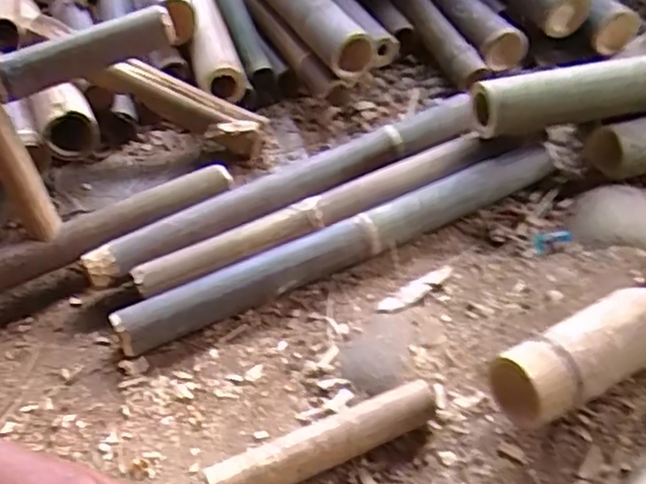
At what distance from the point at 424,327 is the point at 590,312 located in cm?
18.1

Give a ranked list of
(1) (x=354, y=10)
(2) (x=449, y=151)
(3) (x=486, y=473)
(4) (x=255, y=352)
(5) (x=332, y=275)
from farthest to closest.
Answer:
1. (1) (x=354, y=10)
2. (2) (x=449, y=151)
3. (5) (x=332, y=275)
4. (4) (x=255, y=352)
5. (3) (x=486, y=473)

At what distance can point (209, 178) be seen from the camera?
93.3 centimetres

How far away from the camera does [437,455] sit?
0.665 meters

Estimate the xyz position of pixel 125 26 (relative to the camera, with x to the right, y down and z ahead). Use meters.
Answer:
(-0.265, -0.289, 0.871)

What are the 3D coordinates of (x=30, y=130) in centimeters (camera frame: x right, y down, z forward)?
(-41.7, -15.9, 90.5)

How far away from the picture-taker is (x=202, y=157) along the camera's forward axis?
3.541 feet

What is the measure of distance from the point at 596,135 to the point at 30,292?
2.765ft

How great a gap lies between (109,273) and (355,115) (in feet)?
1.737

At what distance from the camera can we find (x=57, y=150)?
92.1 centimetres

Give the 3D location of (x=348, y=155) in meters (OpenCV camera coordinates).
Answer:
(0.035, -0.125, 0.960)

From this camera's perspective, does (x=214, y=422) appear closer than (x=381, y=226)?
Yes

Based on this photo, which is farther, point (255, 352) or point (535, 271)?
point (535, 271)

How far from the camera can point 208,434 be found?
2.273ft

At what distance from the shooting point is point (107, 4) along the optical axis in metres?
1.335

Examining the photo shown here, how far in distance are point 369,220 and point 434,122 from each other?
0.238 meters

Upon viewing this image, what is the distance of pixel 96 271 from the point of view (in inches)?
31.53

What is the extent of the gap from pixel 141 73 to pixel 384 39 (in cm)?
41.8

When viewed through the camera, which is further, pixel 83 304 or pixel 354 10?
pixel 354 10

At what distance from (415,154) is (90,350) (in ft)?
1.760

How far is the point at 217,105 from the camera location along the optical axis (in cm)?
101.4

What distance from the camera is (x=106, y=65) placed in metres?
0.923

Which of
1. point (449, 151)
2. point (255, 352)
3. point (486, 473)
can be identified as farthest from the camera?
point (449, 151)
